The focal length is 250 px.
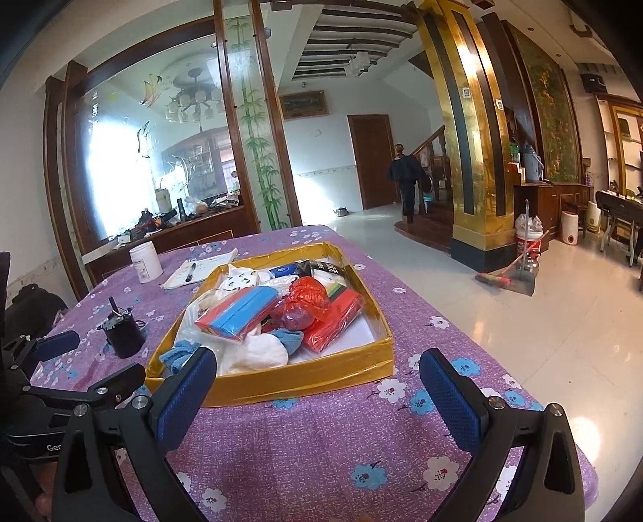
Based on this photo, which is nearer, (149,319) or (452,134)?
(149,319)

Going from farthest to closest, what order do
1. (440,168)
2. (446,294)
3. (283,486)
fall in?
(440,168)
(446,294)
(283,486)

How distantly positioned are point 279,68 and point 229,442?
4.39 metres

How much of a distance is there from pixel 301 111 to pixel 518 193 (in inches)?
157.47

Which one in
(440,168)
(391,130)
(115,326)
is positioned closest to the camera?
(115,326)

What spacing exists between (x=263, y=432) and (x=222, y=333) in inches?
3.48

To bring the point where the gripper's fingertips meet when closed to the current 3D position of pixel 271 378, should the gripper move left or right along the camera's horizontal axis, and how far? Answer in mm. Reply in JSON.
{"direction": "left", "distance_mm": 36}

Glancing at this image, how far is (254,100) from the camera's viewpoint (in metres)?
1.18

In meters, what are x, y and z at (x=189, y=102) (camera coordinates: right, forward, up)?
(-0.802, 1.096, 1.096)

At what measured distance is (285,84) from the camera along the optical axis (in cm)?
353.6

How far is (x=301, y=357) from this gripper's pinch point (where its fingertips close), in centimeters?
11.5

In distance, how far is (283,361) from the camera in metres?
0.20

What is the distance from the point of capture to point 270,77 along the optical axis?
1106 mm

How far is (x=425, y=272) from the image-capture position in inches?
76.64

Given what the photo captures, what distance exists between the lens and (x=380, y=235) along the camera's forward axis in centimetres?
316.0

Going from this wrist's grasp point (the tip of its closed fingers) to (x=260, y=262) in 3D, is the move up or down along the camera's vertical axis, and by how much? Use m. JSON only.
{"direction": "up", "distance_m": 0.066}

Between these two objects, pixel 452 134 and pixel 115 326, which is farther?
pixel 452 134

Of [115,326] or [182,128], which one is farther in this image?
[182,128]

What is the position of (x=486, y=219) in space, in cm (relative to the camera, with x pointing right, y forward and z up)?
(134.1, 158.8, 46.1)

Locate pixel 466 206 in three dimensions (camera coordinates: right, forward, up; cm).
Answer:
(126.6, 175.8, 59.8)

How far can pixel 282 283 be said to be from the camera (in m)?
0.31

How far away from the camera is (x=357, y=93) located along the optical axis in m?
3.96

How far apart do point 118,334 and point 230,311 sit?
21.9 cm

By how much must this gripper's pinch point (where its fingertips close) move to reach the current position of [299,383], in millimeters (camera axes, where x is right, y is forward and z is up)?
(-15, 52, -47)

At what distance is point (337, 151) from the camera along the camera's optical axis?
4394 mm

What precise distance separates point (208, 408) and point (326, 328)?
139 mm

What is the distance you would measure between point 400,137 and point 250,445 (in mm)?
5607
